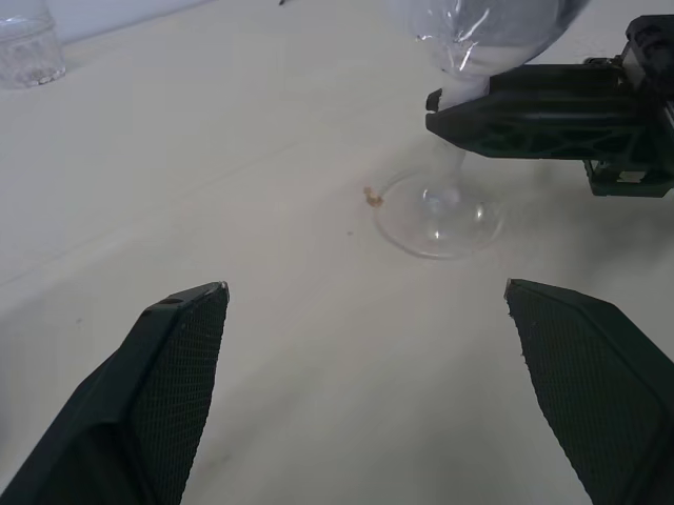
Input: what depth is the point at [175, 318] at
[mm]
Output: 75 millimetres
Input: Check which of the point at [636, 339] and the point at [565, 149] is farther from the camera.
Output: the point at [565, 149]
Input: Looking at this photo, what's the depth of the point at [4, 446], in mm?
Output: 166 millimetres
Input: Distance of the point at [496, 101] from camera < 69 millimetres?
Output: no
